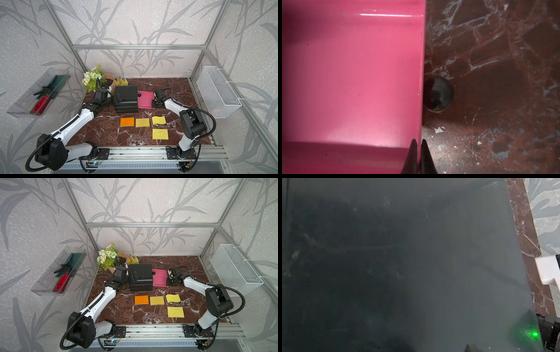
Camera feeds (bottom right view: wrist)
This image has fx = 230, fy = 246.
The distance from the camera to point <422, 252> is six inches.
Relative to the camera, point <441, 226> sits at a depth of six inches.
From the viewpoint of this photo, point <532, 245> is twenty-nine inches away.
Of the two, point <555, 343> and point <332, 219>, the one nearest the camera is point <332, 219>.
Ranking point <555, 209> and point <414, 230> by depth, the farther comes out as point <555, 209>.
